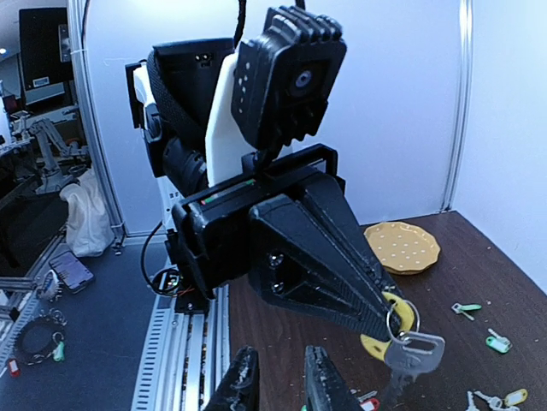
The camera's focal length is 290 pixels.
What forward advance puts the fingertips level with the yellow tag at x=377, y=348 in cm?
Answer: 1.7 centimetres
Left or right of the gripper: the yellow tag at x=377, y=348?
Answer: right
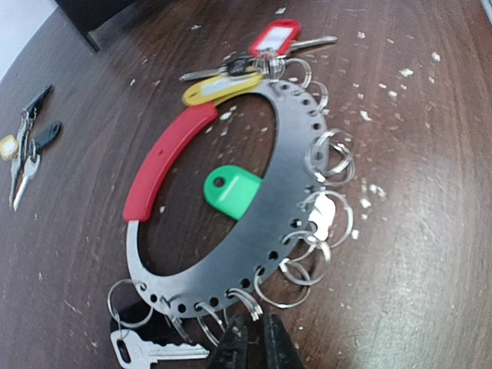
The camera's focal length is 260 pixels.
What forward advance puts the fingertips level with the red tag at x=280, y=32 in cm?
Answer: 11.8 centimetres
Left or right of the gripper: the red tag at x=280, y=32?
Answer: right
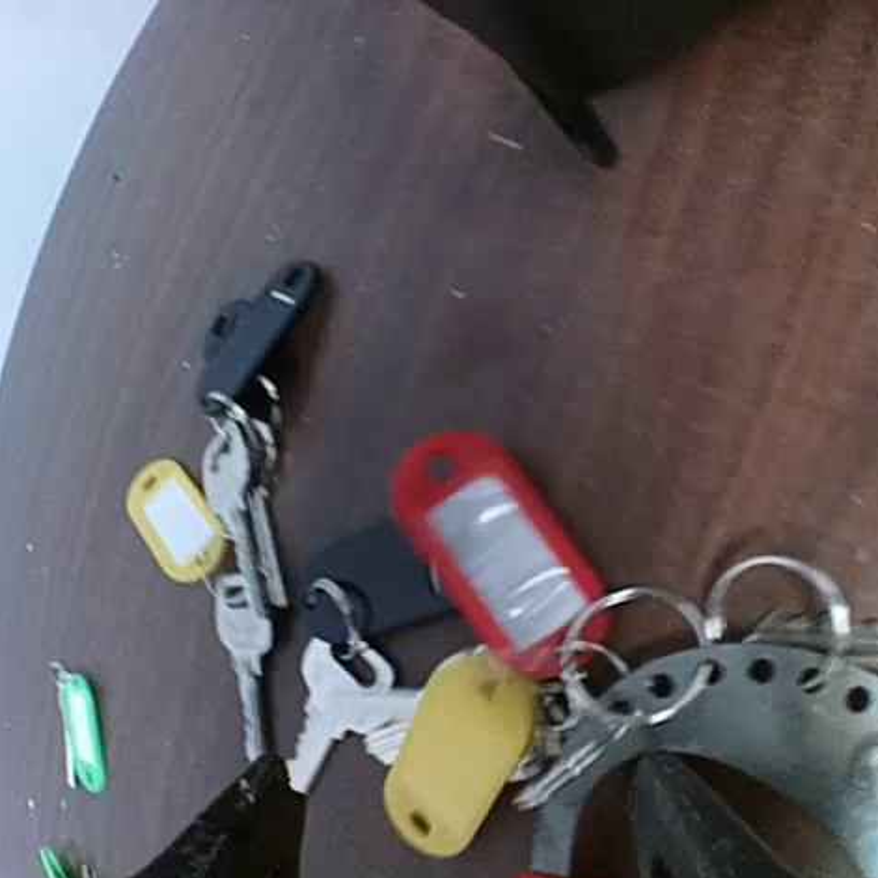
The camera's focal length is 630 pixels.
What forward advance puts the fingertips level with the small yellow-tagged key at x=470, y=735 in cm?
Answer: 1.0 centimetres
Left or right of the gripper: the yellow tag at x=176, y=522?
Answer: left
